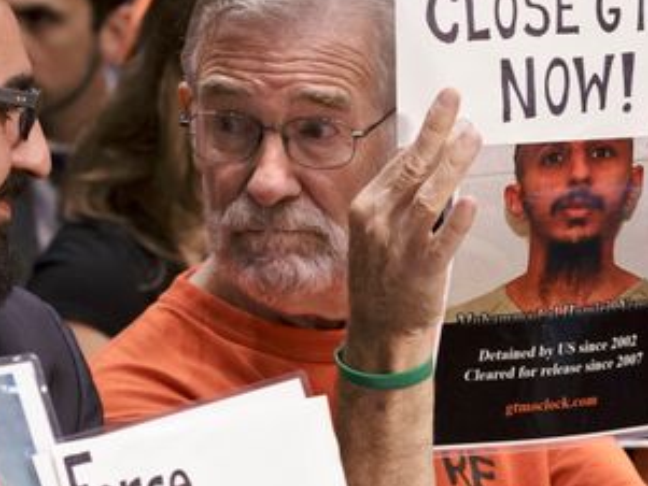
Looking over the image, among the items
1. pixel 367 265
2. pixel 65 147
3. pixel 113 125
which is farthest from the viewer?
pixel 65 147

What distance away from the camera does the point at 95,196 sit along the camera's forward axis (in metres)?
8.57

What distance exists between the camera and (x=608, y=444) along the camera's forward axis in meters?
6.41

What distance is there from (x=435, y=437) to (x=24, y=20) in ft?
16.5

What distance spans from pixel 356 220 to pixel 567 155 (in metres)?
0.34

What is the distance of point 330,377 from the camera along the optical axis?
603cm

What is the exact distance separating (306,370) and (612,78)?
2.64 feet

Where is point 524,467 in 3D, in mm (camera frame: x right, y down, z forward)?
(261, 294, 6172)

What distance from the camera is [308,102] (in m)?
5.77

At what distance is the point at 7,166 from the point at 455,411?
62cm

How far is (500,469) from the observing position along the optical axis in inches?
242

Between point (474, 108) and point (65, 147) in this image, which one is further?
point (65, 147)

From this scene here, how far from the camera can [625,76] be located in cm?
541

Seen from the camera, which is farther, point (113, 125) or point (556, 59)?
point (113, 125)

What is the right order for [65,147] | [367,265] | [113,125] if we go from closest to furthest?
[367,265] → [113,125] → [65,147]

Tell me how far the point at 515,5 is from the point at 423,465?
544mm

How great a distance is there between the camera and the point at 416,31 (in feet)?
17.1

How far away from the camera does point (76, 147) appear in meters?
9.14

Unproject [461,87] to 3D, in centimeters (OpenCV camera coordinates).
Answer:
(15, -17, 524)

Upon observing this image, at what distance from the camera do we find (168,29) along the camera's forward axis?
8.26 metres

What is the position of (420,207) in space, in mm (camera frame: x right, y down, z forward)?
(104, -38, 5099)

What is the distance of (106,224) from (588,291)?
3.09 m
